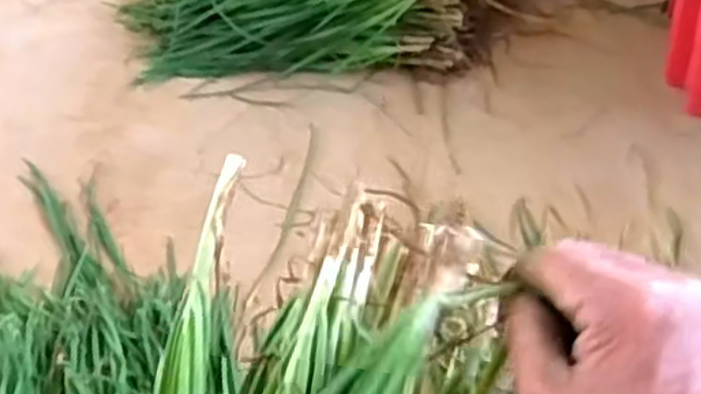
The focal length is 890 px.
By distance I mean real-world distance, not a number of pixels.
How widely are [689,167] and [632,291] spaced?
40.63 inches

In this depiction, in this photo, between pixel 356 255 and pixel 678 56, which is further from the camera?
pixel 678 56

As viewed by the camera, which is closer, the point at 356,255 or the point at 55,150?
the point at 356,255

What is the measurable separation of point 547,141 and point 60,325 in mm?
738

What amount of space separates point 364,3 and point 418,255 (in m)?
1.05

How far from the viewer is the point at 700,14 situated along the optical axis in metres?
1.30

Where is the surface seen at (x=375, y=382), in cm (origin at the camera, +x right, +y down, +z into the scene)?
(1.0, 7.3, 35.5)

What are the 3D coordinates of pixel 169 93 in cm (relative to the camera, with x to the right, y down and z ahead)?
(-29.9, -17.2, 144.7)

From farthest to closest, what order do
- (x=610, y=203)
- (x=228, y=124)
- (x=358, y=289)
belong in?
(x=228, y=124) > (x=610, y=203) > (x=358, y=289)

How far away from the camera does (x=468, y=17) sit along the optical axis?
1475mm

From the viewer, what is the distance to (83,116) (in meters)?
1.40

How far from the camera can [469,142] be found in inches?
52.48

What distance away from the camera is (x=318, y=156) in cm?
129.9

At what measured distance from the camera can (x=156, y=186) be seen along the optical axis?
1.25m

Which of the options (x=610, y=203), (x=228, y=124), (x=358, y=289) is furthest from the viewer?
(x=228, y=124)

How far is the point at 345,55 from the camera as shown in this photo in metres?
1.42

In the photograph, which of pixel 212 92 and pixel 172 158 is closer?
pixel 172 158

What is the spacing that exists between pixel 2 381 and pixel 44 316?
13.3 cm

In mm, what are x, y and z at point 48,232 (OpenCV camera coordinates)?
(-427, 50, 1223)

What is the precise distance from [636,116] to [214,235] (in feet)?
3.60

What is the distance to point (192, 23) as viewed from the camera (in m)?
1.51

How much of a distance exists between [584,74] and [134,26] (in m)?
0.79

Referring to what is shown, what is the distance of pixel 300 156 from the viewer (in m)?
1.31
